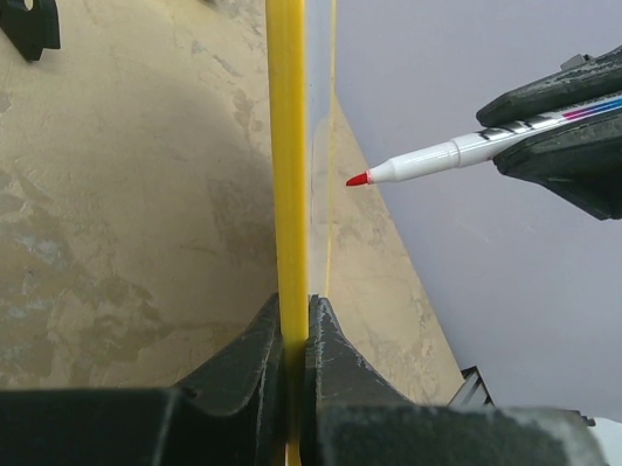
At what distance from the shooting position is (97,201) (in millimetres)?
284

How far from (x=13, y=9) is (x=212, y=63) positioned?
214 millimetres

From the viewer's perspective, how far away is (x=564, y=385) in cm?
62.4

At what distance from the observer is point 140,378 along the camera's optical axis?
0.254m

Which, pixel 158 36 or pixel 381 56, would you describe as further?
pixel 381 56

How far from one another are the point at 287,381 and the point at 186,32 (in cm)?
44.1

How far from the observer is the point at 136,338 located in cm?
26.3

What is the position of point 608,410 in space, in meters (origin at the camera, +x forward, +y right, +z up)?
(0.599, 0.405, -0.242)

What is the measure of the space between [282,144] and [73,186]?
0.234 meters

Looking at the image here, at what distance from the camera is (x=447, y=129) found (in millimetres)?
693

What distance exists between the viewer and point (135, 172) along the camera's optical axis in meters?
0.320

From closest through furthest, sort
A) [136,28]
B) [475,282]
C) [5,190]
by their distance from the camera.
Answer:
1. [5,190]
2. [136,28]
3. [475,282]

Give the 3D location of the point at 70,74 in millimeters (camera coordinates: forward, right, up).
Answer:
(313, -163, 108)

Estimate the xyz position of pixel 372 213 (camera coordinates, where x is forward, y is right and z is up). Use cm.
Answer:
(65.1, 8.8, 2.8)

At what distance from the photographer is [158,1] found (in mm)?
442

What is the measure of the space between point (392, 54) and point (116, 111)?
0.526 m

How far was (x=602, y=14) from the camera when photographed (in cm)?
58.3

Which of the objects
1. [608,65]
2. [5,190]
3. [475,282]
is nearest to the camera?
[608,65]

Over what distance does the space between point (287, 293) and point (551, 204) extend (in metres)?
0.624

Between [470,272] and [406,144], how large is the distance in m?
0.226

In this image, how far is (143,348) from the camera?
0.263 m

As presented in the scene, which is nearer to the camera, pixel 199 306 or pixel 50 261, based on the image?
pixel 50 261

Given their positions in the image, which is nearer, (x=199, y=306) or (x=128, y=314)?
(x=128, y=314)
